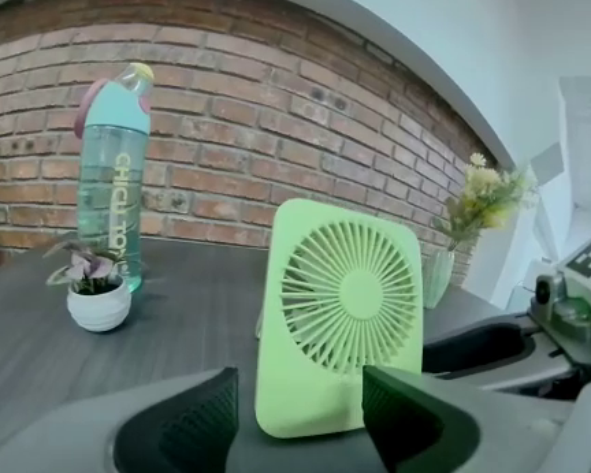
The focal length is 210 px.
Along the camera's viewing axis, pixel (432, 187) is 73 cm out.
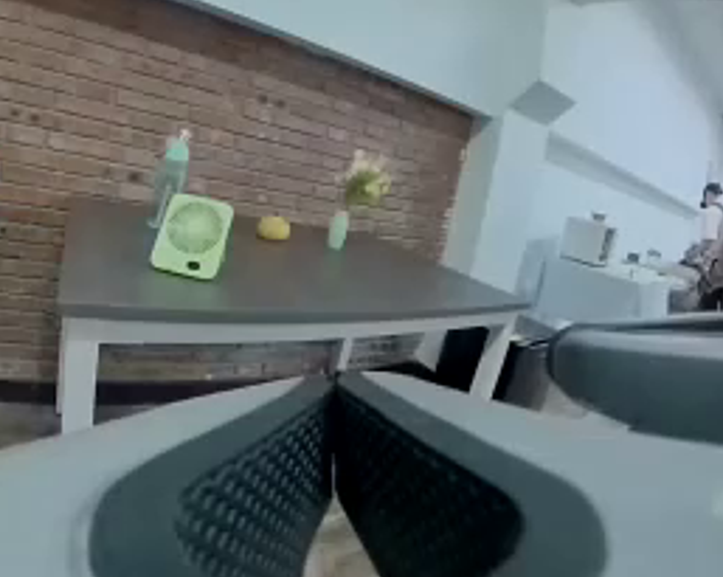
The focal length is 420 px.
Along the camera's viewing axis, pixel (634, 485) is 7 cm out.
